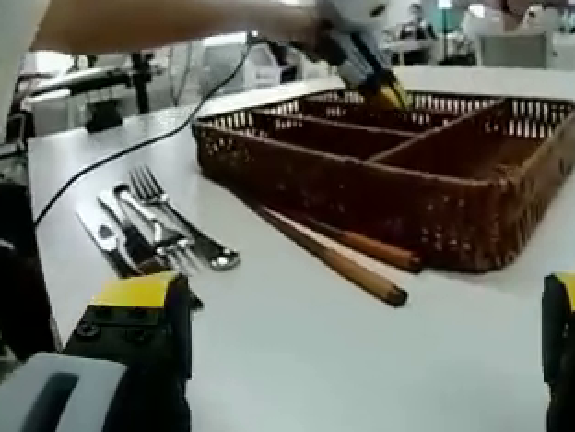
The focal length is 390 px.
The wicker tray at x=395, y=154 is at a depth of 25.7 centimeters.
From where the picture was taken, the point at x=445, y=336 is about 16.7 centimeters away.
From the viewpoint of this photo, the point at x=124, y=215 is 32.7 centimeters away.
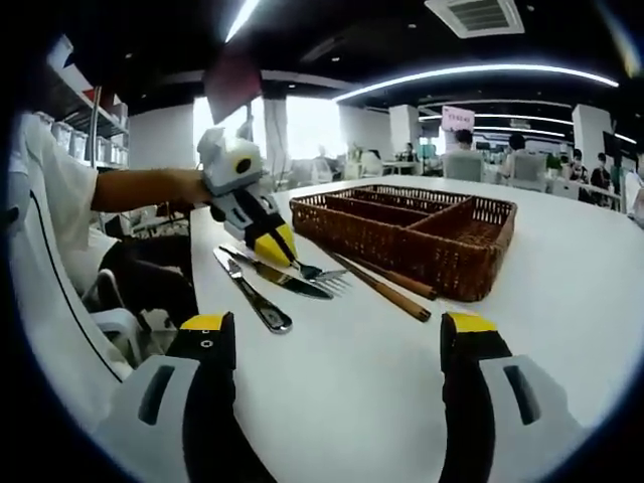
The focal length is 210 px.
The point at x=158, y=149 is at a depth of 306.2 centimeters.
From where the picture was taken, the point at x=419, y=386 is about 8.8 centimeters away.
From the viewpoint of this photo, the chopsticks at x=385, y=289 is 18.4 centimeters away.
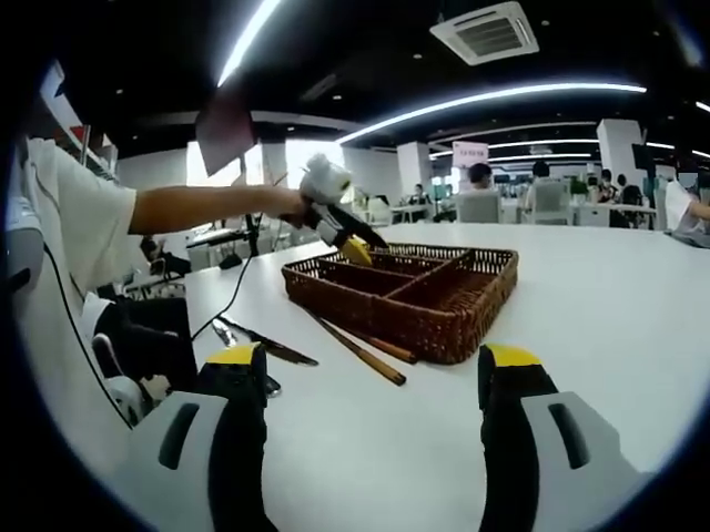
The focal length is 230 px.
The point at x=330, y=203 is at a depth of 38.6 centimeters.
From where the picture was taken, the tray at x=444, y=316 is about 18.3 centimeters away.
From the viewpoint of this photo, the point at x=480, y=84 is 272.0 centimeters away.
